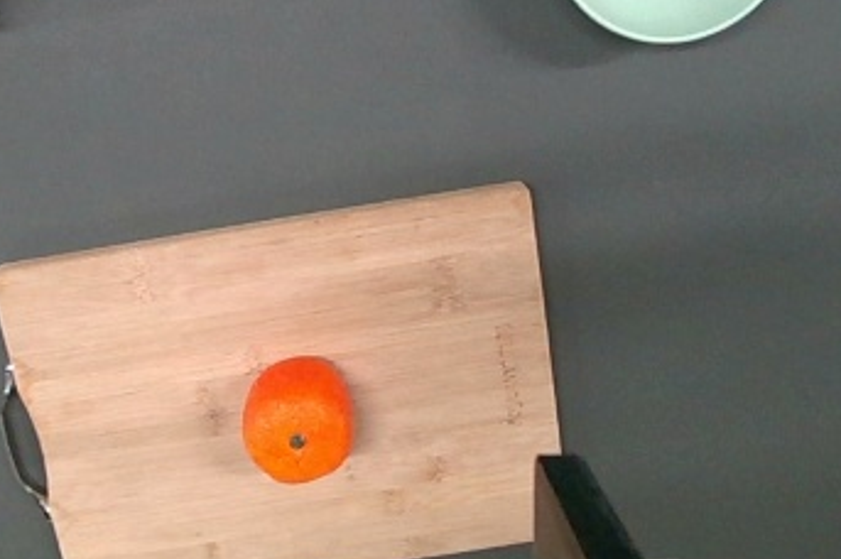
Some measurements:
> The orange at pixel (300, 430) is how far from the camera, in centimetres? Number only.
53.7
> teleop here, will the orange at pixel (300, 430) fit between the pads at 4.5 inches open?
Yes
